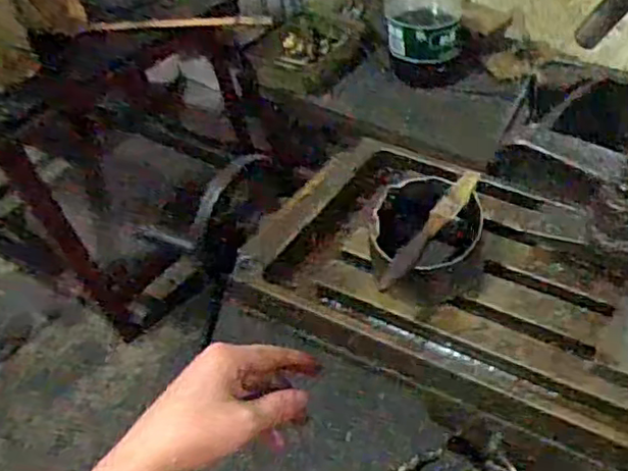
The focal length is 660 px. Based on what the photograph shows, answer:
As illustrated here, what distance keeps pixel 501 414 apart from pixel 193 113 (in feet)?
4.936

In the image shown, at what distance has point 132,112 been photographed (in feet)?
5.730

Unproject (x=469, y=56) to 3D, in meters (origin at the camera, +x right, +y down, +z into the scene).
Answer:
(0.374, -0.426, 1.546)

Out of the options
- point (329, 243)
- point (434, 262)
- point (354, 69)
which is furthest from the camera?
point (354, 69)

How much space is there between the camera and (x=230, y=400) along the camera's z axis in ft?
1.459

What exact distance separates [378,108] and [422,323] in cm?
125.5

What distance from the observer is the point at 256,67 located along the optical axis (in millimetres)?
1743

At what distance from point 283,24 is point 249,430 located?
1.454 m

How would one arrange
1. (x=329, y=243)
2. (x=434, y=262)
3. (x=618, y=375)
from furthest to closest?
(x=329, y=243), (x=434, y=262), (x=618, y=375)

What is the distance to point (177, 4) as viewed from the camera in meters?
1.658

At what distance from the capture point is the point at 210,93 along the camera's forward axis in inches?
75.03

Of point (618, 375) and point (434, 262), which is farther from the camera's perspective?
point (434, 262)

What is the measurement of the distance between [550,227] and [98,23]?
121.3cm

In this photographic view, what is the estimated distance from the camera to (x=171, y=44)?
1721 mm

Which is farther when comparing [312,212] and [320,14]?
[320,14]

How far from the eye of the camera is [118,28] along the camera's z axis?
1.589 metres

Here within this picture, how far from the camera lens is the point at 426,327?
0.556 m

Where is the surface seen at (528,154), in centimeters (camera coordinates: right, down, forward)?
(23.7, -9.0, 69.9)

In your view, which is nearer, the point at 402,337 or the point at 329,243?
the point at 402,337

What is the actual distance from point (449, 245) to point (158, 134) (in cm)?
137.1

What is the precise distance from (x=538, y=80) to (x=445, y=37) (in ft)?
2.363

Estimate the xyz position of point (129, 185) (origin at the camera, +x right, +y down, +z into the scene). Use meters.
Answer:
(-0.431, -0.121, 1.805)

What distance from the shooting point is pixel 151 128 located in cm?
180.7
